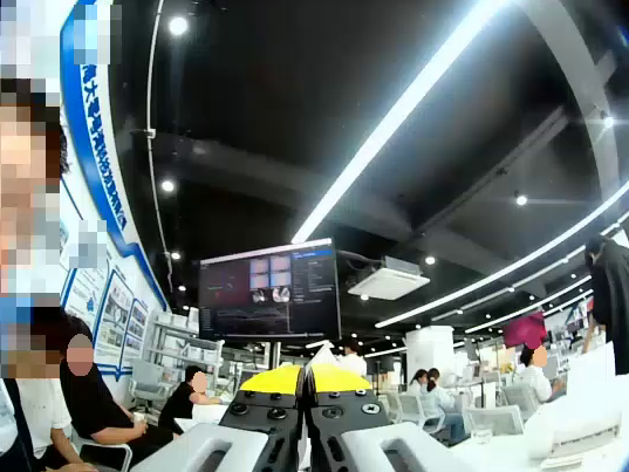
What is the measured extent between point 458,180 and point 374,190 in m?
1.007

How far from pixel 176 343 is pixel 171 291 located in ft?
3.772

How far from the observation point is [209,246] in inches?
142.55

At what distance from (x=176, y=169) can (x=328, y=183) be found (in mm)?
1705

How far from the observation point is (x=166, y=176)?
8.027ft

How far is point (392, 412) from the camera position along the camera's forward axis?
2.715 meters

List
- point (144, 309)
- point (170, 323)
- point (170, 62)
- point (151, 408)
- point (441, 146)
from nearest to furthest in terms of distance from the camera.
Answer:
point (170, 62)
point (441, 146)
point (151, 408)
point (144, 309)
point (170, 323)

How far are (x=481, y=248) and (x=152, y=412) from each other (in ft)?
18.685

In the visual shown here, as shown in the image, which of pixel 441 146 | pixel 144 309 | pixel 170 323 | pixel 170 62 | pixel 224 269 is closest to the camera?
pixel 224 269

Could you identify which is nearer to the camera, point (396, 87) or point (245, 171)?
point (396, 87)

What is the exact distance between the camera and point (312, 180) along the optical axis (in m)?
2.571

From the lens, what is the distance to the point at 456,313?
17.577 feet

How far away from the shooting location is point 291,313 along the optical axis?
2.679ft

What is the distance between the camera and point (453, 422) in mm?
2059

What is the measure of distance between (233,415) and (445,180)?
2.886 m

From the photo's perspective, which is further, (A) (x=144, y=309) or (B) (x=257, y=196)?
(A) (x=144, y=309)

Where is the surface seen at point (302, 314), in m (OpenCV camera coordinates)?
(-0.039, 0.265, 0.804)

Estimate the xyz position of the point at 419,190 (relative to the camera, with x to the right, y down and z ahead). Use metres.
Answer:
(1.202, -0.535, 2.609)

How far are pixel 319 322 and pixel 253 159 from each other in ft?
6.952

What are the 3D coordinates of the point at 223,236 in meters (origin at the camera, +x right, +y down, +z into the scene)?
(-1.311, -0.012, 3.384)

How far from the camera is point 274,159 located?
8.105 feet

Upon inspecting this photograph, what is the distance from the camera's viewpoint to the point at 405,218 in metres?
2.966

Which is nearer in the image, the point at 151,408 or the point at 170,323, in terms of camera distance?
the point at 151,408
